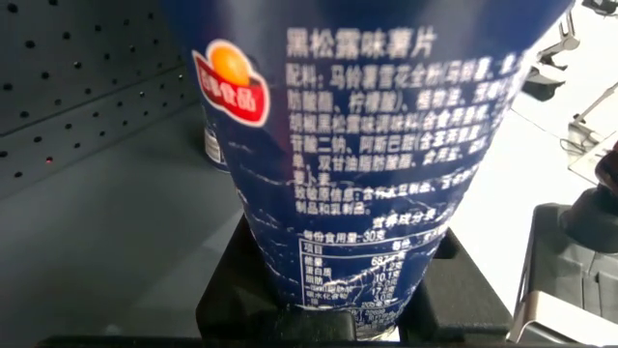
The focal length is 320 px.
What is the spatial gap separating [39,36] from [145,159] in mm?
128

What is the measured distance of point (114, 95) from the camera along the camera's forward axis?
29.2 centimetres

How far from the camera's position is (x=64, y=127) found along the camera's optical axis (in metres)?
0.27

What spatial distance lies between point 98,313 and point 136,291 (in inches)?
1.02

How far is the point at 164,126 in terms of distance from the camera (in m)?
0.35

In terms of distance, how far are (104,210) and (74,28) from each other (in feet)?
0.48

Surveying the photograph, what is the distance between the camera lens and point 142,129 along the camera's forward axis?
33.9cm

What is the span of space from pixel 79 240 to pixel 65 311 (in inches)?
2.22

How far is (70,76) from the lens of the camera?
0.25m

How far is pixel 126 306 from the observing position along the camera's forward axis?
224mm

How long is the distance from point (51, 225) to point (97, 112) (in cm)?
10.6

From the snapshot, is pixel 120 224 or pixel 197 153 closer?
pixel 120 224

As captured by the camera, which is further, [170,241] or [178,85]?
[178,85]

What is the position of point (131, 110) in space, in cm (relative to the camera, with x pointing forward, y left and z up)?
(31.6, 17.7, 6.8)

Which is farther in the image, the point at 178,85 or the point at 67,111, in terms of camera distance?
the point at 178,85

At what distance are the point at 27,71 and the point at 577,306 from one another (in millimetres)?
646

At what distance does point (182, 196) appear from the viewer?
0.30 m

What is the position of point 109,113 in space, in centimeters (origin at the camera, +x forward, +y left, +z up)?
(29.7, 18.8, 6.2)

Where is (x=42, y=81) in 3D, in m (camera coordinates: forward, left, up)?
(0.237, 0.202, 0.074)

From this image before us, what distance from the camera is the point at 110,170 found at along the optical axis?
0.30 m

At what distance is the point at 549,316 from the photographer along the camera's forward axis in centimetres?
40.3
